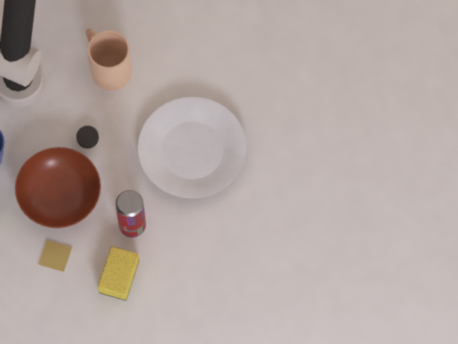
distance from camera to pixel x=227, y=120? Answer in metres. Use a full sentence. The distance between the lens and pixel x=227, y=120 is 3.79 meters.
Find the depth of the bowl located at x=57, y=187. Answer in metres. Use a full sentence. Looking through the camera, the bowl located at x=57, y=187 is about 3.75 meters away.
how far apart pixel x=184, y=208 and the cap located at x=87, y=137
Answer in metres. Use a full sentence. distance from pixel x=184, y=208 to the cap located at x=87, y=137 is roughly 0.24 meters
